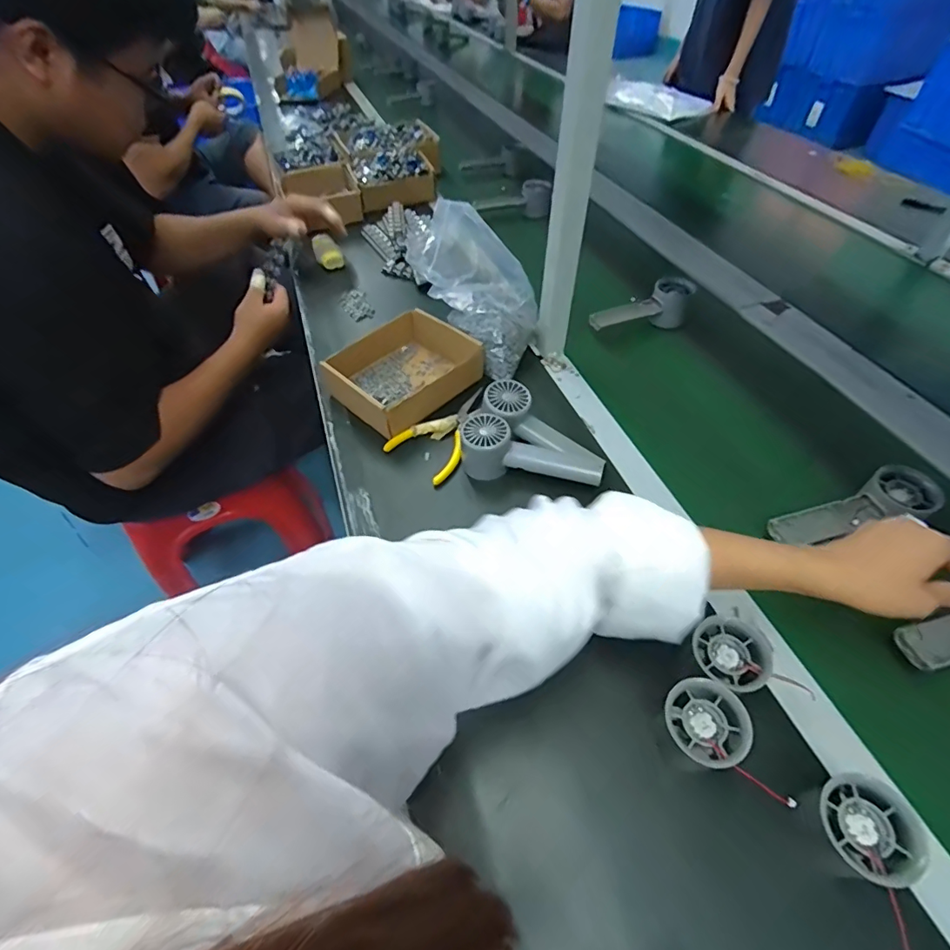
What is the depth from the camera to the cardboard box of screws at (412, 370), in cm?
64.9
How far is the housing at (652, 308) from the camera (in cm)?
74.1
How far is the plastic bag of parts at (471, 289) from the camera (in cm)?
64.7
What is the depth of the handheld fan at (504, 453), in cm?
54.1
